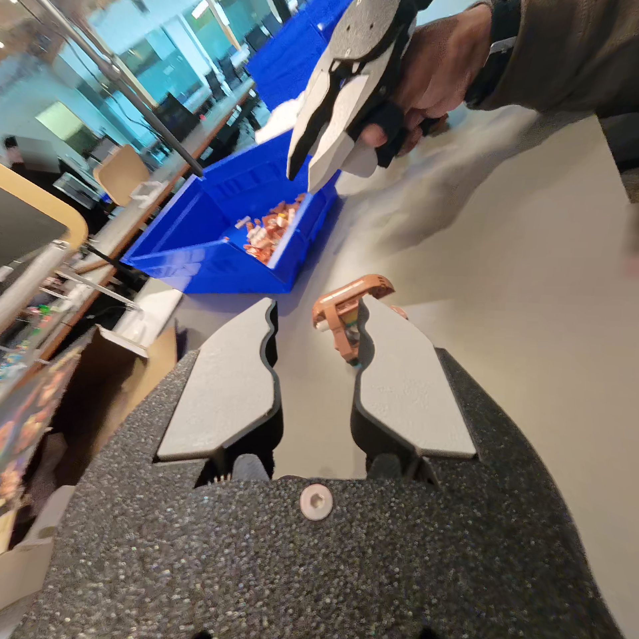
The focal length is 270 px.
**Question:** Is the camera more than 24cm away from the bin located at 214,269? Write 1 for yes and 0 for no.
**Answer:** 1

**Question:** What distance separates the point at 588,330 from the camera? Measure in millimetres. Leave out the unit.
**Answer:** 163

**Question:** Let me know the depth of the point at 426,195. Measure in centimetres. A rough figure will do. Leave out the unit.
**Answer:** 30

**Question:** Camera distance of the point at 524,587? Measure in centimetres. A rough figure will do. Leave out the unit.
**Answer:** 4

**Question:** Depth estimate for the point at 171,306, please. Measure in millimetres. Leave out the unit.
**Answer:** 476

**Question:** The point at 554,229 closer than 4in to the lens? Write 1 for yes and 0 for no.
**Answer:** 0

